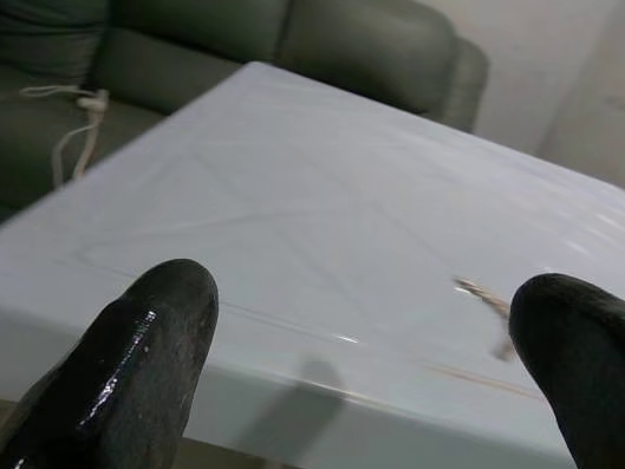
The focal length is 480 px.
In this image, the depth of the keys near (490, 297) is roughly 11.4 inches.
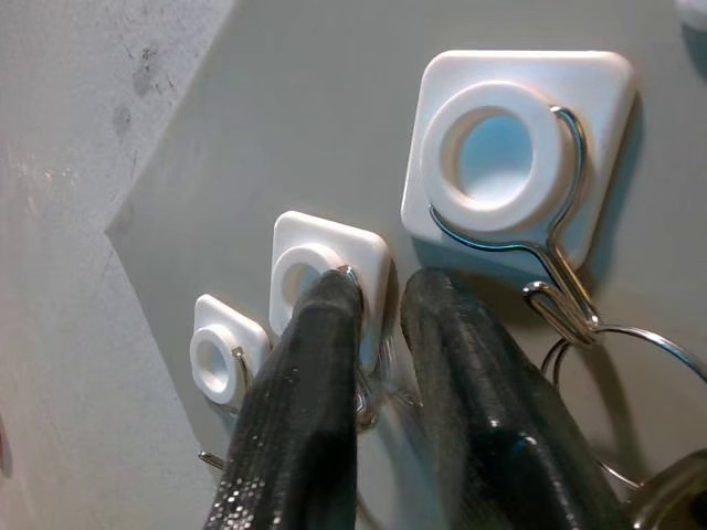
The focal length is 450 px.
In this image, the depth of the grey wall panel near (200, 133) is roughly 6.9 inches.
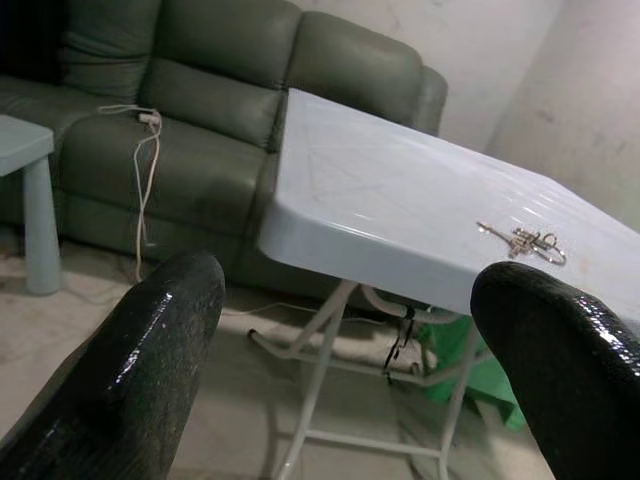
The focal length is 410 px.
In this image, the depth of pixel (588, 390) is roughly 2.6 inches.
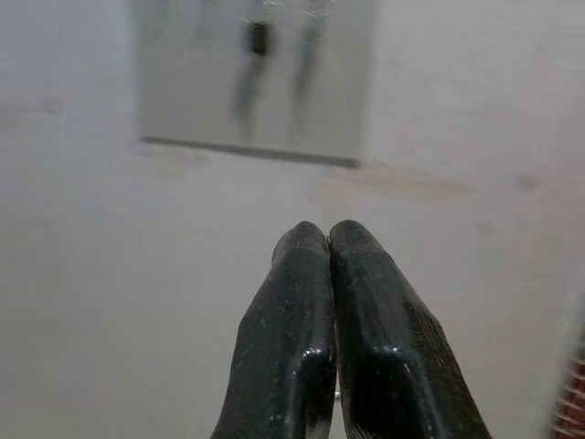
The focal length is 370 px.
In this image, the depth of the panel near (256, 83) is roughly 17.1 inches.
